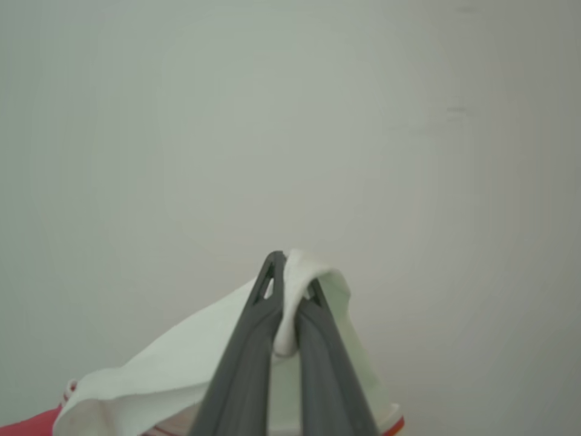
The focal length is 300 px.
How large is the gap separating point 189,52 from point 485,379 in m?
0.576

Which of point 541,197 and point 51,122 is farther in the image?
point 51,122

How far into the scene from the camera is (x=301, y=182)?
0.405m

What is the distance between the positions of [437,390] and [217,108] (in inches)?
18.75

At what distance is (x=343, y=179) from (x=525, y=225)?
0.215 meters

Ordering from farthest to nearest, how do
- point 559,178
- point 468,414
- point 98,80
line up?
point 98,80
point 468,414
point 559,178

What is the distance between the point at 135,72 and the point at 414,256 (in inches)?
18.33

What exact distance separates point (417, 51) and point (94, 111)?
1.505 feet

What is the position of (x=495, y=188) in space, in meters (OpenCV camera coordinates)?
(0.244, -0.036, 0.352)

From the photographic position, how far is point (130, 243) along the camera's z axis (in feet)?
1.492

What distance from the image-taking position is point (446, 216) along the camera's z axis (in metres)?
0.371

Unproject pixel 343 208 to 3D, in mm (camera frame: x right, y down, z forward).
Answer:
(71, -12, 406)

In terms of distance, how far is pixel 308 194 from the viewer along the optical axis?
40.6cm

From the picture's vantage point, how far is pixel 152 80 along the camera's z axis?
42.2 cm

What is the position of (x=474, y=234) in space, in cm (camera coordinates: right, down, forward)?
(22.4, 2.1, 36.1)

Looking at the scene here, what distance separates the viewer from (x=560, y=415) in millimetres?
313

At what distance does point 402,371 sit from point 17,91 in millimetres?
700

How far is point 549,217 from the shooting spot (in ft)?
1.043

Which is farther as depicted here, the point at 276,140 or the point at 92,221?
the point at 92,221

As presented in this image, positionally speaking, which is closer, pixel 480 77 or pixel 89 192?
pixel 480 77

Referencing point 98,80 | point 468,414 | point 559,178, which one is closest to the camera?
point 559,178

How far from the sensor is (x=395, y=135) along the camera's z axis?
37.7 cm

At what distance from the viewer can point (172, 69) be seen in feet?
1.364
